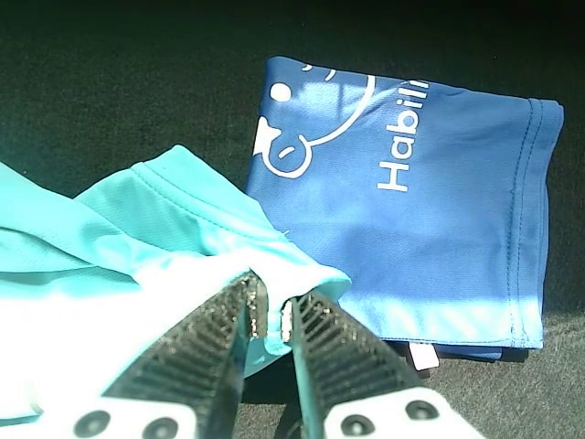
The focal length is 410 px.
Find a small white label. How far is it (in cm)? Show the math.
Pixel: (425, 358)
Endpoints: (421, 343), (427, 368)
Span in pixels = √((427 - 421)² + (368 - 343)²) = 26 px
Real span ≈ 1.4 cm
Depth = focal length × real span / span in pixels = 410 × 1.4 / 26 = 22.1 cm
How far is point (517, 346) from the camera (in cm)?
23.7
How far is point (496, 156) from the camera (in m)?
0.258
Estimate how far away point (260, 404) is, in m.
0.233
